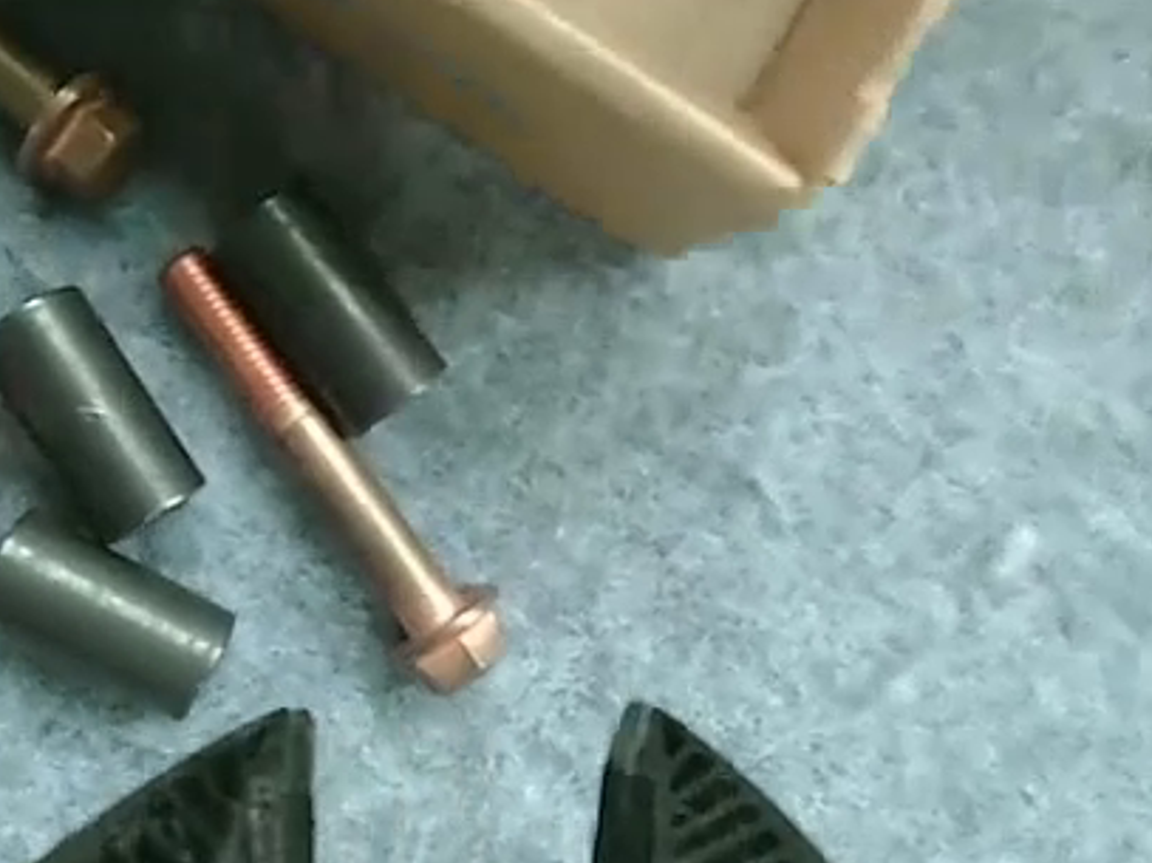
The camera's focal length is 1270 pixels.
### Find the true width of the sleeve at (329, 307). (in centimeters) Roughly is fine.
Roughly 2 cm.

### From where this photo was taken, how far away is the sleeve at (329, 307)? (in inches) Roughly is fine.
Roughly 7 in.

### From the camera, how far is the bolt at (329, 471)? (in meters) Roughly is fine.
Roughly 0.19 m.

